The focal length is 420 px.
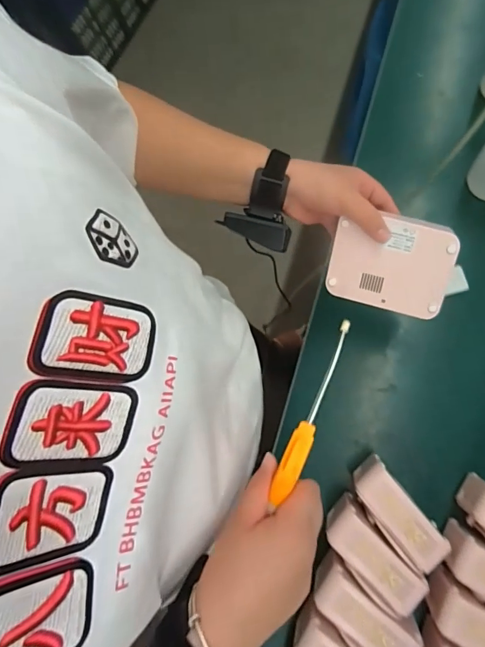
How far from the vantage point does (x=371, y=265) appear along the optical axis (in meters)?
0.426

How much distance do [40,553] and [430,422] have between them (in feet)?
1.865

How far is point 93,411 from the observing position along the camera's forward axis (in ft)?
0.769

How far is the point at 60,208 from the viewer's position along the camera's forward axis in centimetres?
21.2

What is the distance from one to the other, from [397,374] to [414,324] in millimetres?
107

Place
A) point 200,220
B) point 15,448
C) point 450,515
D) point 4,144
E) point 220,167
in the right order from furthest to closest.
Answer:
point 200,220, point 450,515, point 220,167, point 15,448, point 4,144

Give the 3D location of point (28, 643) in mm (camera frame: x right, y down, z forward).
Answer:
(-87, 135, 220)

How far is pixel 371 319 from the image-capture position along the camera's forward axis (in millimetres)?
689

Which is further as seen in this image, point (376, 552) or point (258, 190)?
point (376, 552)

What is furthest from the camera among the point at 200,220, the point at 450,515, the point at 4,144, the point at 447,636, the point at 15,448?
the point at 200,220

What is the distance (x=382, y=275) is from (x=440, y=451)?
0.353m

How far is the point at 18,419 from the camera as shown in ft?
0.712

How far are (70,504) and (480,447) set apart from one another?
0.598 m

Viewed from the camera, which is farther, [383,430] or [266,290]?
[266,290]

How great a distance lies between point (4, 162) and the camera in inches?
7.63

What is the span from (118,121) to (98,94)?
3.9cm

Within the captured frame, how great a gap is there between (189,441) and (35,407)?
0.345ft

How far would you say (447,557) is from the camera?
1.628 ft

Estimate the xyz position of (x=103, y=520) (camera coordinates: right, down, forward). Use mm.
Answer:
(-67, 99, 249)

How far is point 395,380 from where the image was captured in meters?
0.623

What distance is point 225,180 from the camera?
0.419m

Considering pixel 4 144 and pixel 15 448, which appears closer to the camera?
pixel 4 144

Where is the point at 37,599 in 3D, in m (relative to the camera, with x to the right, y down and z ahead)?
(-0.086, 0.119, 0.223)
